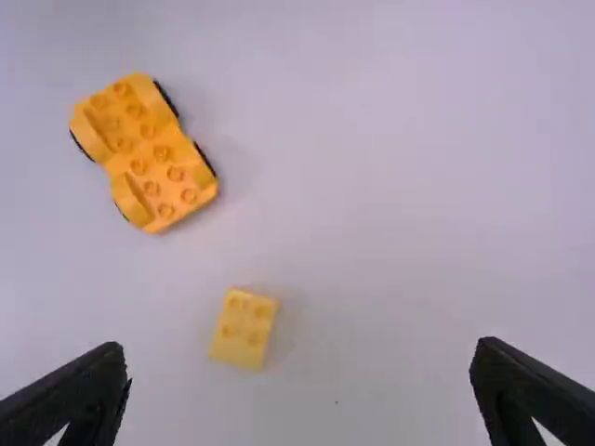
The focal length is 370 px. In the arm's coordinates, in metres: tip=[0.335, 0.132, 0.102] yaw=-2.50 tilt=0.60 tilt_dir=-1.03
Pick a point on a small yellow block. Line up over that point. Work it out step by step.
Small yellow block: at (246, 320)
Going straight down, the gripper lands at: (286, 313)
Gap right in the image ≈ -0.024 m
Gap up in the image ≈ -0.002 m
Image right, in the arm's axes = (cos(yaw), sin(yaw)) = (cos(-2.50), sin(-2.50)) = (-0.801, -0.598)
Image up, in the arm's axes = (-sin(yaw), cos(yaw)) = (0.598, -0.801)
Move = gap right × image right + gap up × image up = -0.024 × (-0.801, -0.598) + (-0.002) × (0.598, -0.801) = (0.018, 0.016) m
New position = tip + move = (0.335, 0.132) + (0.018, 0.016) = (0.353, 0.148) m
Distance to move = √(0.018² + 0.016²) = 0.024 m
Lined up to begin with (within 0.02 m)? 0.024 ≥ 0.02, so no
